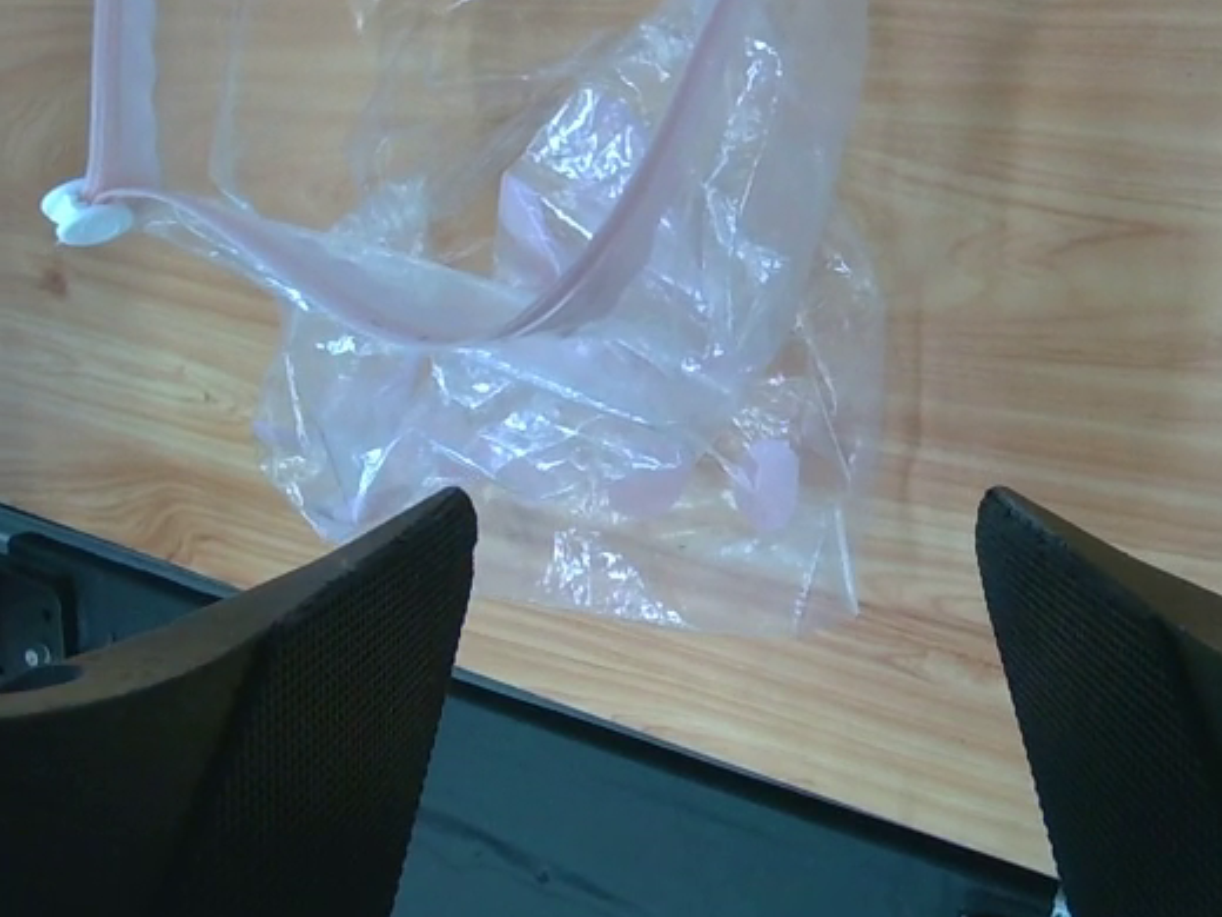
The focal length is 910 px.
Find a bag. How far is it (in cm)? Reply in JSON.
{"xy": [499, 90], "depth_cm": 29.3}
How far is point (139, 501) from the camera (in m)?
0.400
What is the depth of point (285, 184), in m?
0.335
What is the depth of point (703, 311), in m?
0.272
